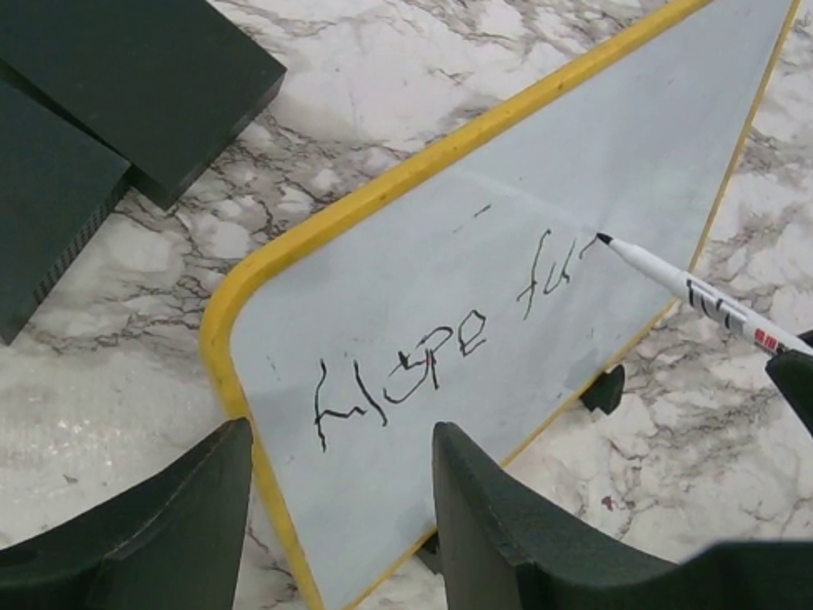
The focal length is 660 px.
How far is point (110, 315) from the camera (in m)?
0.310
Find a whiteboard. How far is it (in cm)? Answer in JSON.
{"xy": [455, 292], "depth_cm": 20.7}
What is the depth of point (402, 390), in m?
0.219
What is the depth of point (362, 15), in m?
0.402
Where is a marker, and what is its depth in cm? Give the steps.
Pixel: (715, 304)
Endpoints: (599, 236), (790, 349)
Size in the image = sqrt((790 - 599)^2 + (349 - 236)^2) = 222 px
Actual size: about 8.1 cm
Depth = focal length * actual size / size in the image = 660 * 8.1 / 222 = 24.1 cm
